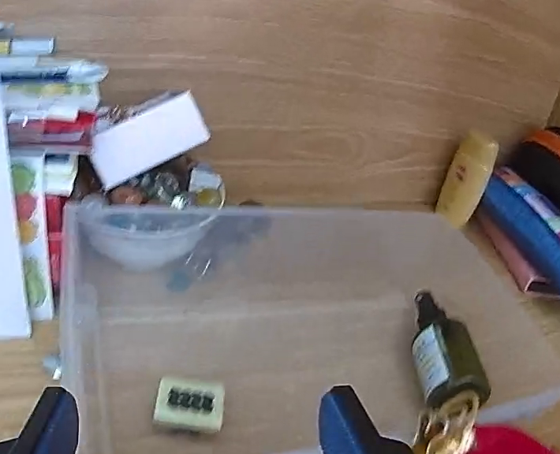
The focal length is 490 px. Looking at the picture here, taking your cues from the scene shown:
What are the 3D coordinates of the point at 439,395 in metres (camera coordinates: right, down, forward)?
(0.095, 0.094, 0.260)

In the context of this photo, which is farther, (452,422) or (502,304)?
(502,304)

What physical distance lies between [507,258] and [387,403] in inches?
9.78

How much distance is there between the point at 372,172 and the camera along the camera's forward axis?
0.465 metres

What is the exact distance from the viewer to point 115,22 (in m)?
0.300

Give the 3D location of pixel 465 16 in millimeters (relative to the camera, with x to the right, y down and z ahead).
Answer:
(178, -197, 402)

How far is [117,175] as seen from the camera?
0.282 m

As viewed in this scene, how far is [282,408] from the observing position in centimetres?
26.1

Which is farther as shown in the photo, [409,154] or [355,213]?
[409,154]

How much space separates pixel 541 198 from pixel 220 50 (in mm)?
341

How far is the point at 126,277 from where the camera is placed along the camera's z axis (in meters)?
0.280

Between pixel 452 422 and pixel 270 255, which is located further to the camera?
pixel 270 255

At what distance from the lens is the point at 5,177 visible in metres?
0.199

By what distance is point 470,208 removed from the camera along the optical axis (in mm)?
465

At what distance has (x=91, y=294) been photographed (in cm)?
27.4

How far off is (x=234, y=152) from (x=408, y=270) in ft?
0.547

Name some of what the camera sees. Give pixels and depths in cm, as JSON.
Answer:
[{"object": "bottle", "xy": [445, 359], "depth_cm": 27.0}, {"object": "bin", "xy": [357, 315], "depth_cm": 34.1}]

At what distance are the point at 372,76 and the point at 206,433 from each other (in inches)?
12.45
